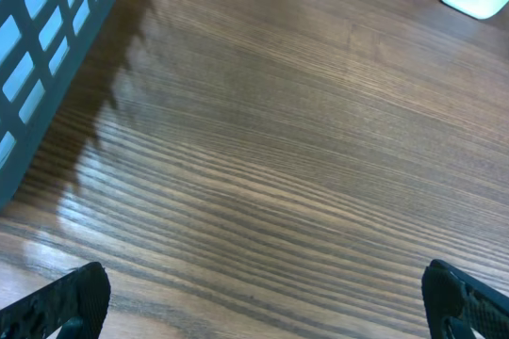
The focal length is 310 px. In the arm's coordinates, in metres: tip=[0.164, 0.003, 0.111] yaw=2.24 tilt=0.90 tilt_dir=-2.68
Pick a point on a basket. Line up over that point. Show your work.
Basket: pixel (28, 36)
Spot straight below the gripper: (217, 293)
Error right in the picture ≈ -0.113 m
Error up in the picture ≈ 0.115 m
Picture right, in the arm's axes = (cos(yaw), sin(yaw)) = (cos(2.24), sin(2.24)) = (-0.620, 0.784)
Picture up, in the arm's axes = (-sin(yaw), cos(yaw)) = (-0.784, -0.620)
Move = error right * picture right + error up * picture up = -0.113 * (-0.620, 0.784) + 0.115 * (-0.784, -0.620) = (-0.020, -0.160) m
Target = tip + move = (0.164, 0.003) + (-0.020, -0.160) = (0.144, -0.157) m
Length of the move = sqrt((-0.020)^2 + (-0.160)^2) = 0.161 m
Lined up to begin with (within 0.02 m)? 0.161 >= 0.02, so no
